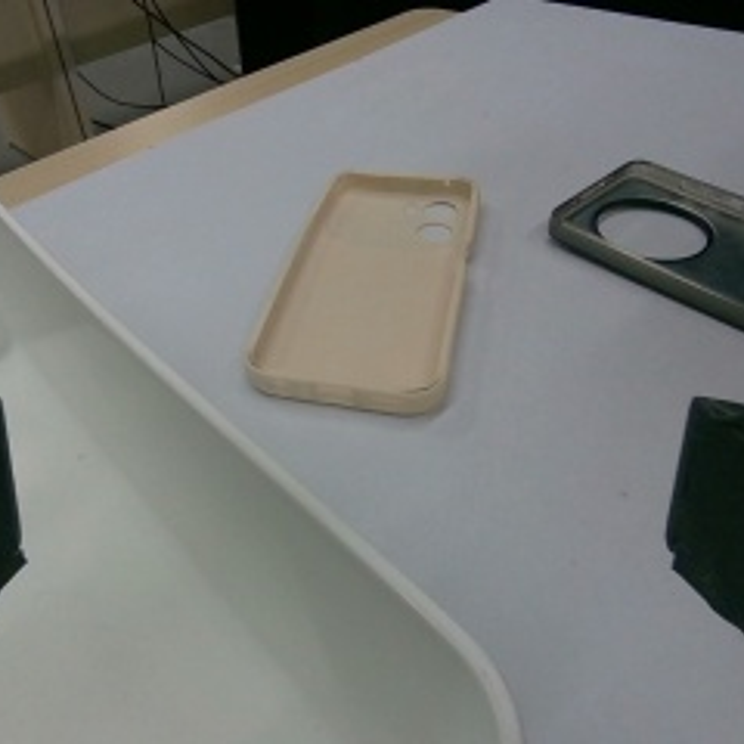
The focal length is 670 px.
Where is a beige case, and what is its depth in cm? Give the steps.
Location: (354, 333)
Edges: (286, 273), (457, 303)
Size in pixels = sqrt((457 - 286)^2 + (303 - 273)^2) = 174 px
Physical size ≈ 8.1 cm
Depth = focal length * physical size / size in pixels = 670 * 8.1 / 174 = 31.2 cm
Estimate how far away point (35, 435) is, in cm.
26.2
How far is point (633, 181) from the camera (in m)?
0.361
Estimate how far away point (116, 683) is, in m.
0.190
